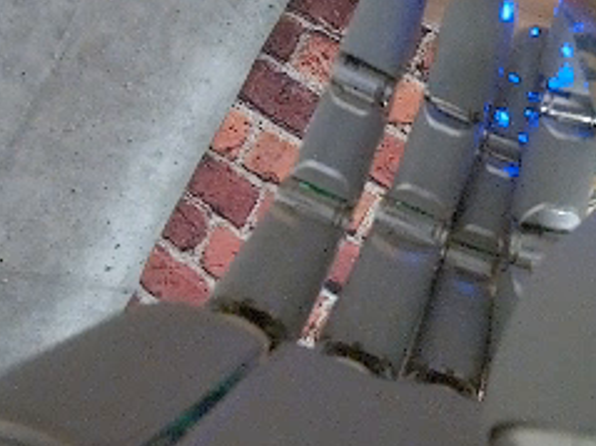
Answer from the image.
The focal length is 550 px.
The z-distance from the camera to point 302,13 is 81.5 centimetres.
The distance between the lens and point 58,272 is 88.8 centimetres.
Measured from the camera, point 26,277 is 85.8 centimetres away.
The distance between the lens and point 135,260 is 92.5 centimetres.
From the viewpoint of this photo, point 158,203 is 90.0 centimetres away.
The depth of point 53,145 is 81.1 centimetres.
